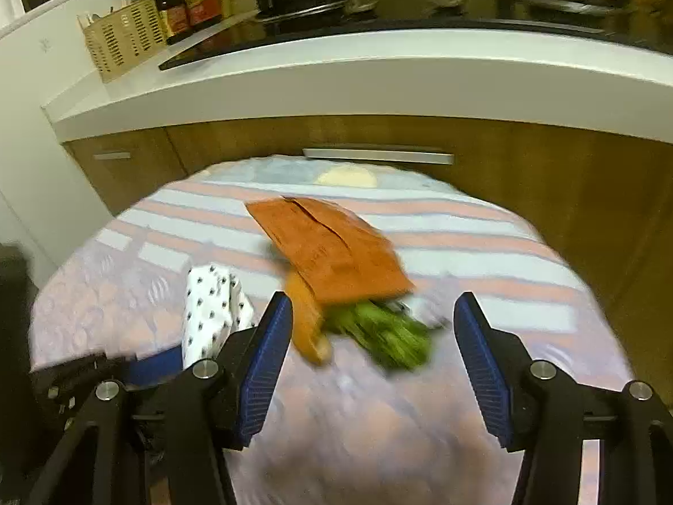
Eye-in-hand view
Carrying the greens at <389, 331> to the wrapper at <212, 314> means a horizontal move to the left in the frame.
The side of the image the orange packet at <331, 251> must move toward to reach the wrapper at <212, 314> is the left.
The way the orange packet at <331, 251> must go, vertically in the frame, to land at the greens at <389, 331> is down.
